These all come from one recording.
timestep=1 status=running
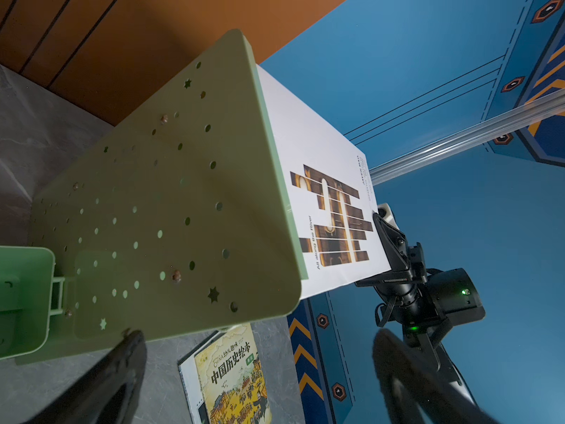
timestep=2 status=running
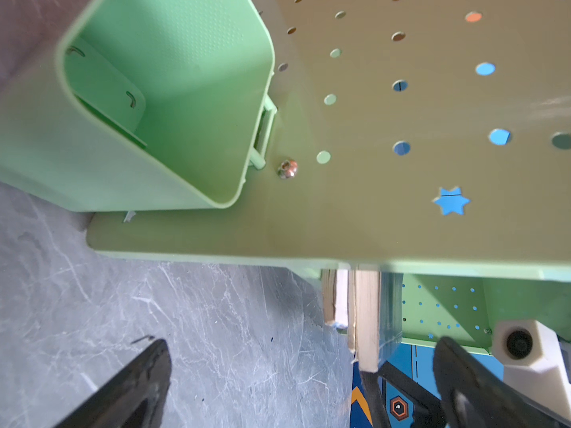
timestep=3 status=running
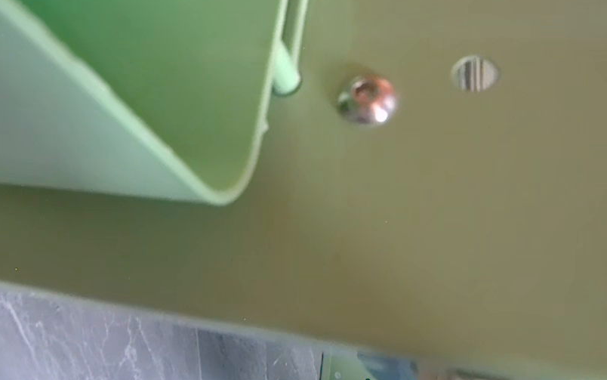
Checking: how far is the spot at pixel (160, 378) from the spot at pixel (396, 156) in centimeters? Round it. 21
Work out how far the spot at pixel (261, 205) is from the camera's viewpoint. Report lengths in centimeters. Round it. 8
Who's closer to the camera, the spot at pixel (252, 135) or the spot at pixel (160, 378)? spot at pixel (252, 135)
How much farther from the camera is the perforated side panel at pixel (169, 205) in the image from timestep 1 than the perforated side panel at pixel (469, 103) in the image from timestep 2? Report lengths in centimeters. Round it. 9
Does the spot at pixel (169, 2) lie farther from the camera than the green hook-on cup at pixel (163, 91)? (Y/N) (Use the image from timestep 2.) N
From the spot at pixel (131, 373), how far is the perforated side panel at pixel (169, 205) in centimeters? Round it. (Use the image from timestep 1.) 12
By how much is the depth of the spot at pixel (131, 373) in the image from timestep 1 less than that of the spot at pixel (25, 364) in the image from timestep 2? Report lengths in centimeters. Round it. 6
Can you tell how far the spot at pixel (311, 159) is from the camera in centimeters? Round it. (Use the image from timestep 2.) 11
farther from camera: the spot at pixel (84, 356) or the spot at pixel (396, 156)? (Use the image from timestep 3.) spot at pixel (84, 356)
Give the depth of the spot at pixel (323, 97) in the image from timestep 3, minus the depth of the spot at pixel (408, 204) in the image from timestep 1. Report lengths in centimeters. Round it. -75
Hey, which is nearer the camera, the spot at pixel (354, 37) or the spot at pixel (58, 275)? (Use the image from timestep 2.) spot at pixel (354, 37)
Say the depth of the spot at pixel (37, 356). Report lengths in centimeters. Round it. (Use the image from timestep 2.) 14
